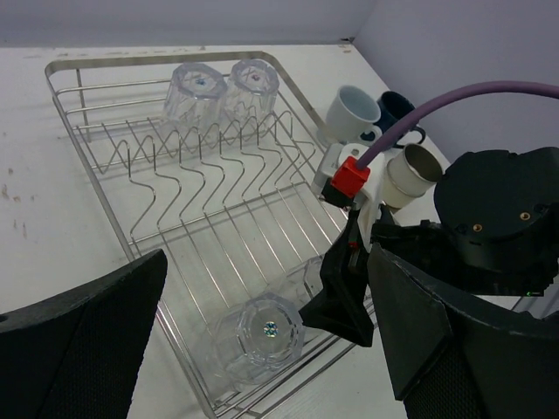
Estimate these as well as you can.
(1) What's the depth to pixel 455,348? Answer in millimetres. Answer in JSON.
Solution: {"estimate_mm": 78}
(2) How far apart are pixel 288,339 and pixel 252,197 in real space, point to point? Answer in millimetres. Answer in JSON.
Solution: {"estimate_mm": 248}
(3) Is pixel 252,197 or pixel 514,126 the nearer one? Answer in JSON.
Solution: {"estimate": "pixel 252,197"}
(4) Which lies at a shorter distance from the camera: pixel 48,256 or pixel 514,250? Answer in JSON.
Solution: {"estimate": "pixel 514,250"}
